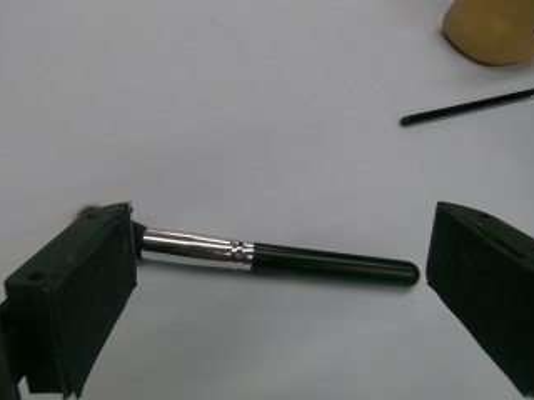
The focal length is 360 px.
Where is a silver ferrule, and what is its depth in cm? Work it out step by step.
Position in the image: (196, 245)
Edge pixels: (144, 242), (252, 254)
Apparent size = √((252 - 144)² + (254 - 242)²) = 109 px
Real size ≈ 4.6 cm
Depth = focal length × real size / apparent size = 360 × 4.6 / 109 = 15.2 cm
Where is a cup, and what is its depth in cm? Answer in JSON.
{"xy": [499, 30], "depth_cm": 25.8}
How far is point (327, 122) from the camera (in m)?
0.222
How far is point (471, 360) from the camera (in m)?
0.147
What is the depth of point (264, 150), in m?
0.203
